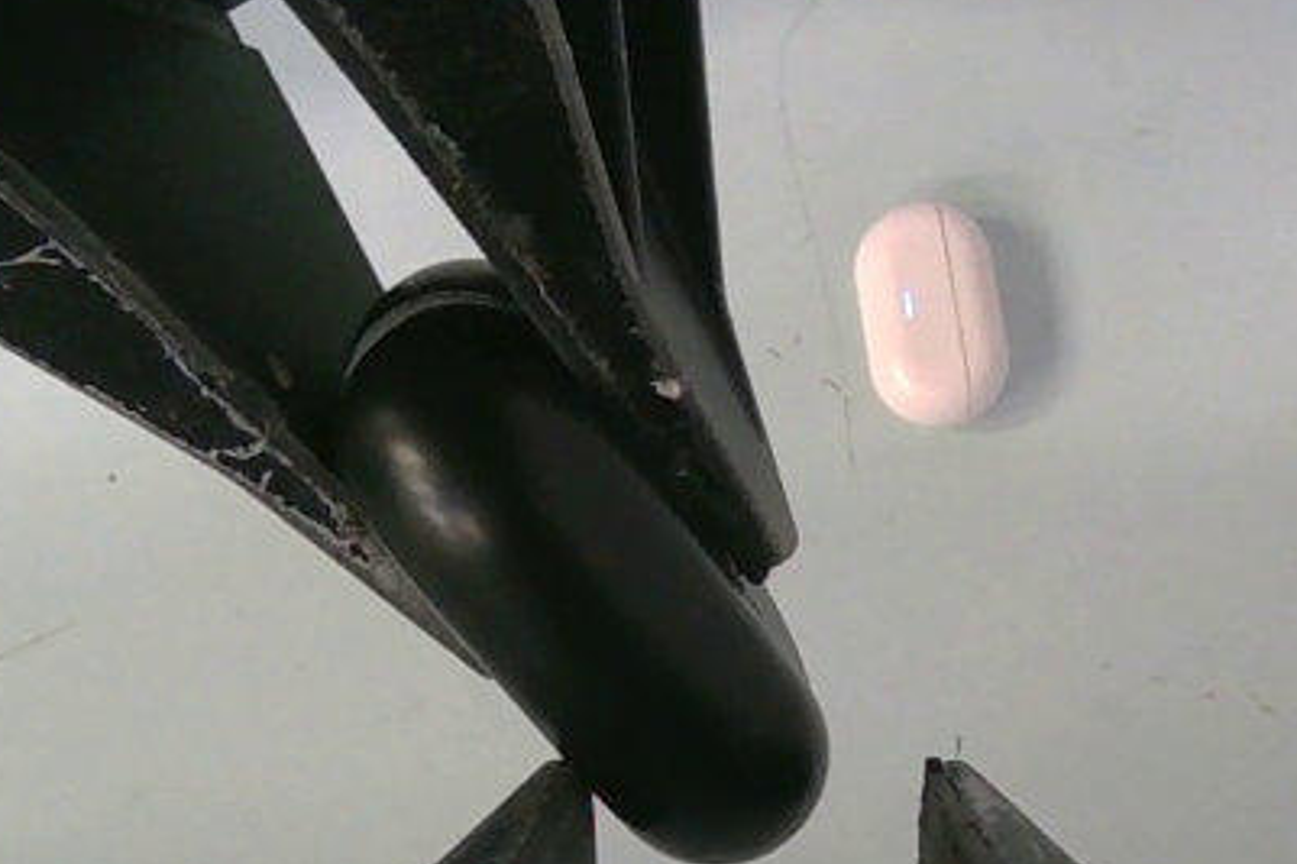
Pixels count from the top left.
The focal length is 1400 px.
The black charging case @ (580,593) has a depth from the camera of 0.125 m.
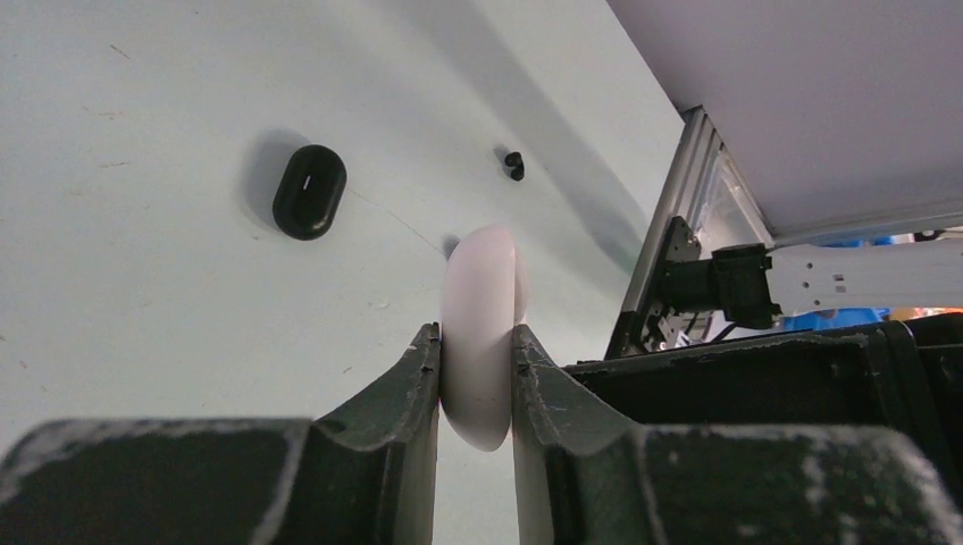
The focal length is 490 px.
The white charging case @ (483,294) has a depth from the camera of 0.136 m.
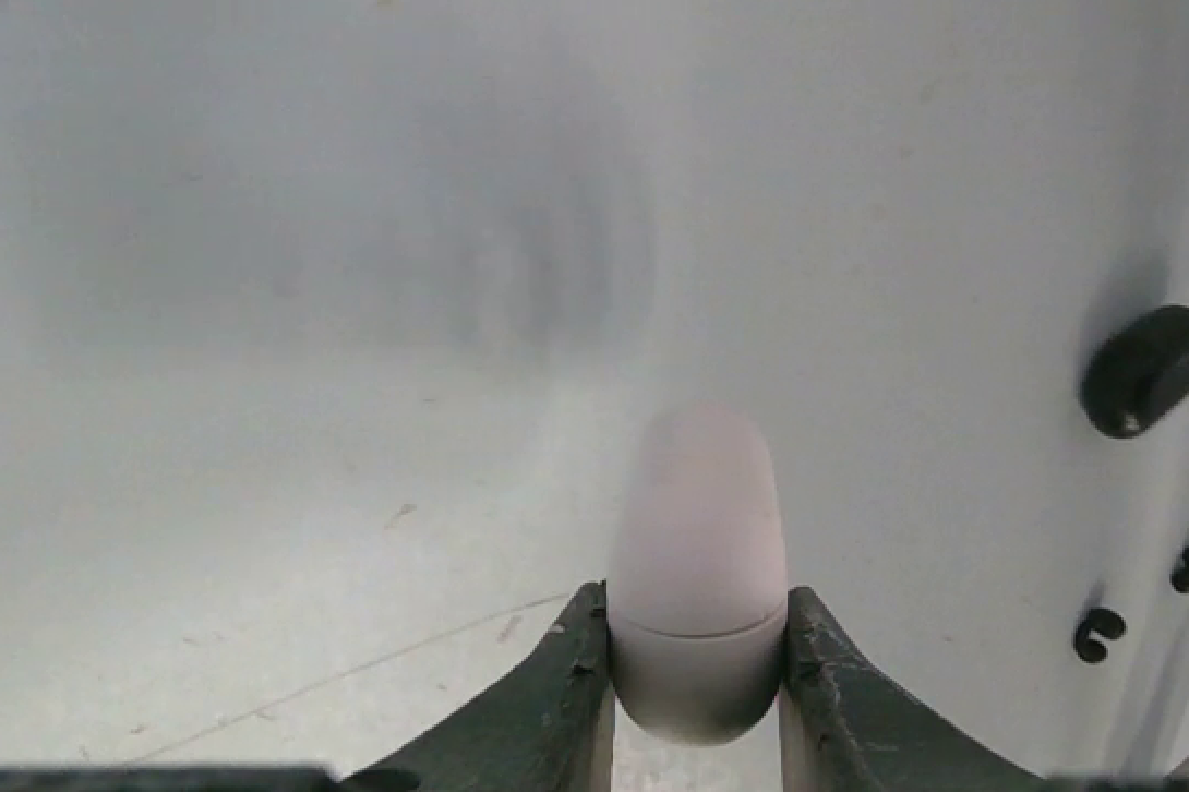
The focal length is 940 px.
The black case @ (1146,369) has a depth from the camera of 0.328 m.
